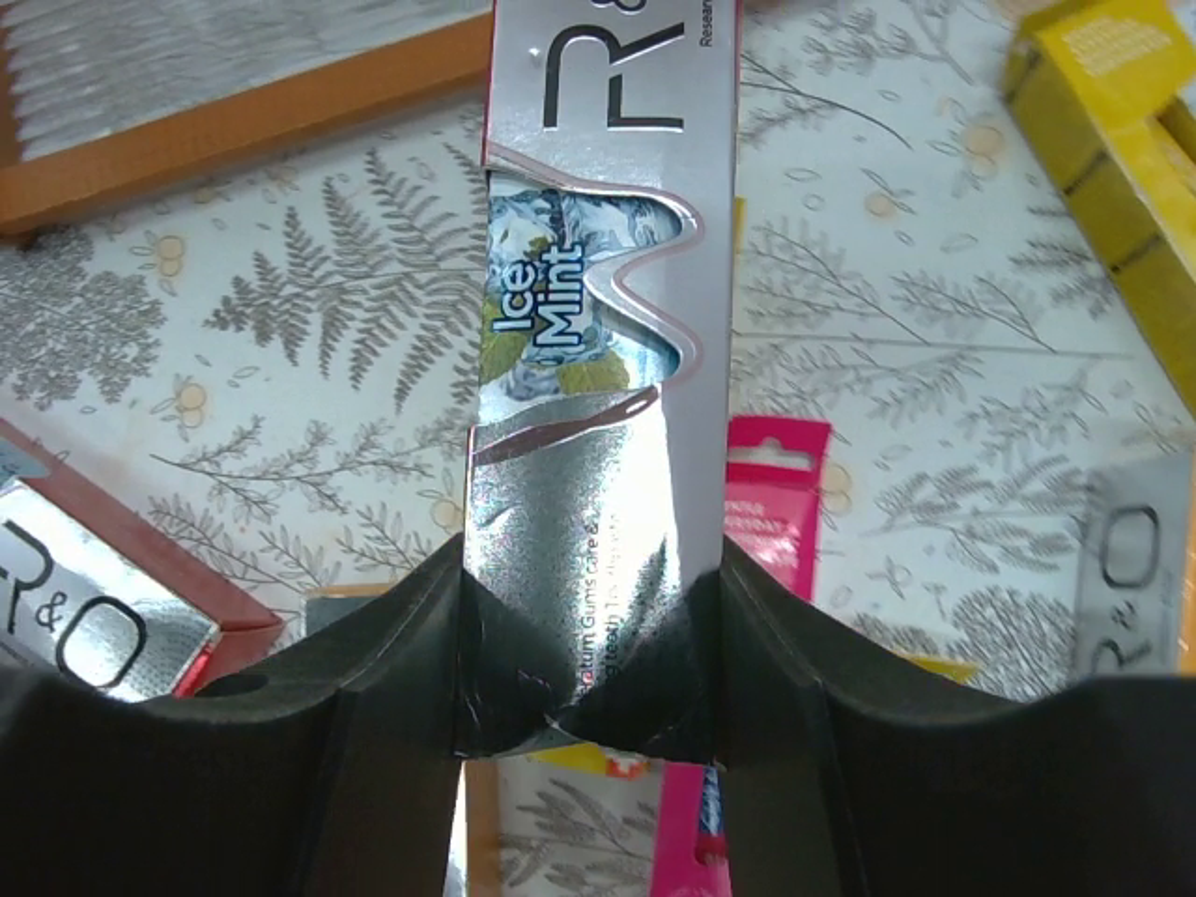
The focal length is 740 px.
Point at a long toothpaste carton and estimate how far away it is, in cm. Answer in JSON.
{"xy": [600, 434], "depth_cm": 12.6}
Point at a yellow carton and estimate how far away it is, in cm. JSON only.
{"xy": [1097, 70], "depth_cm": 21.6}
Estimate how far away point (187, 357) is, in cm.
26.8
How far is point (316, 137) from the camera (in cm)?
26.0
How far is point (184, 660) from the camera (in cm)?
20.7
